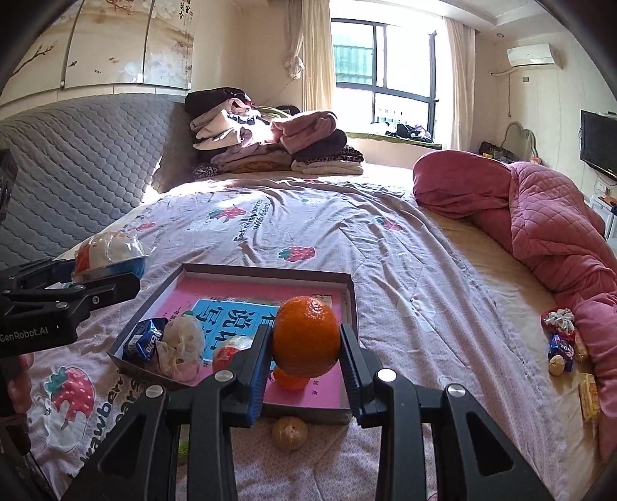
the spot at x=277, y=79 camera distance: 203.9 cm
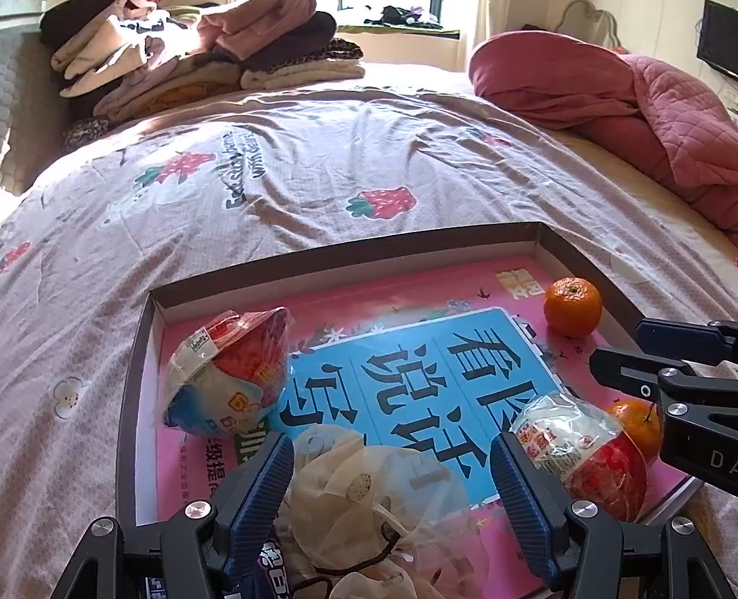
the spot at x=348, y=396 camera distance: 17.9 cm
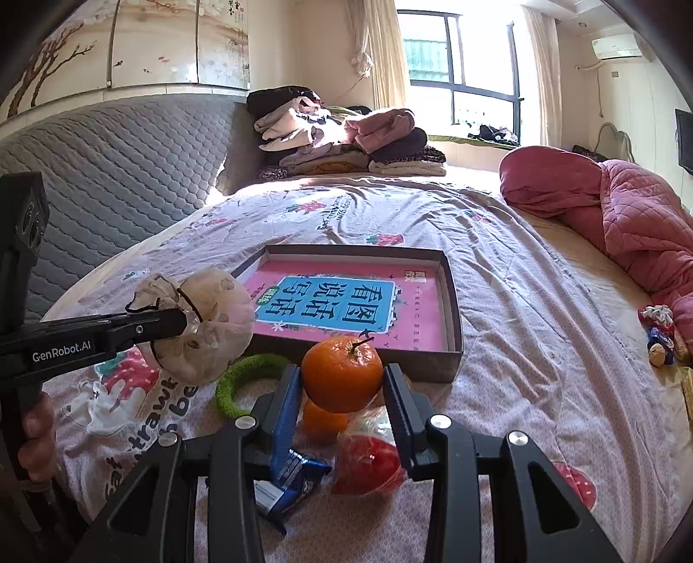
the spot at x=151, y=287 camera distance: 15.6 cm
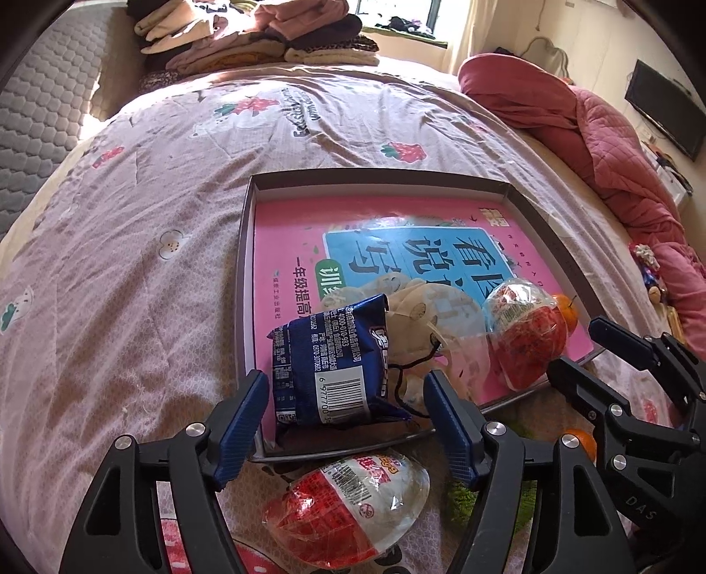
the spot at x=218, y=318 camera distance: 16.8 cm
